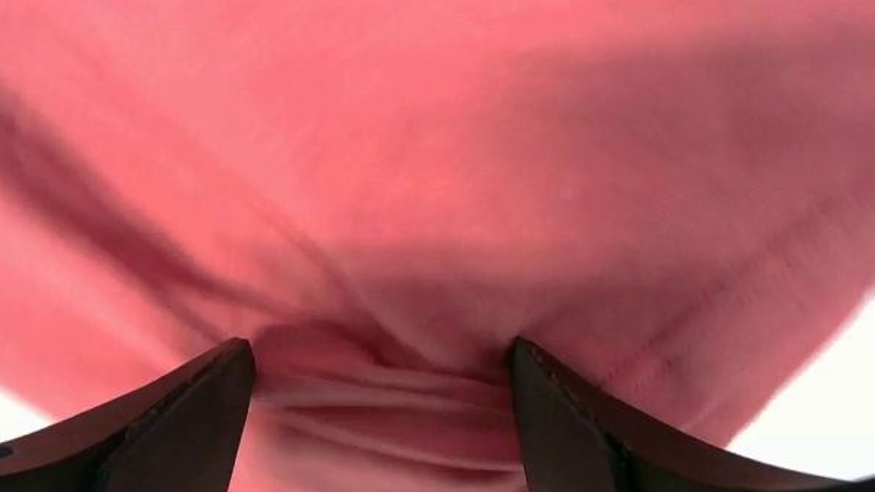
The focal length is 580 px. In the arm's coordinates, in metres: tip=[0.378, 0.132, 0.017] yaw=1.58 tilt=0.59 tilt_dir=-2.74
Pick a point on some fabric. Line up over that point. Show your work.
Fabric: at (378, 156)
Going straight down, the gripper lands at: (381, 354)
Gap right in the picture ≈ -0.003 m
Gap up in the picture ≈ 0.050 m
Picture right, in the arm's axes = (cos(yaw), sin(yaw)) = (cos(1.58), sin(1.58)) = (-0.009, 1.000)
Picture up, in the arm's axes = (-sin(yaw), cos(yaw)) = (-1.000, -0.009)
Move = gap right × picture right + gap up × picture up = -0.003 × (-0.009, 1.000) + 0.050 × (-1.000, -0.009) = (-0.050, -0.003) m
New position = tip + move = (0.378, 0.132) + (-0.050, -0.003) = (0.328, 0.129) m
Length of the move = √((-0.050)² + (-0.003)²) = 0.050 m
Lined up to begin with (within 0.02 m)? 0.050 ≥ 0.02, so no
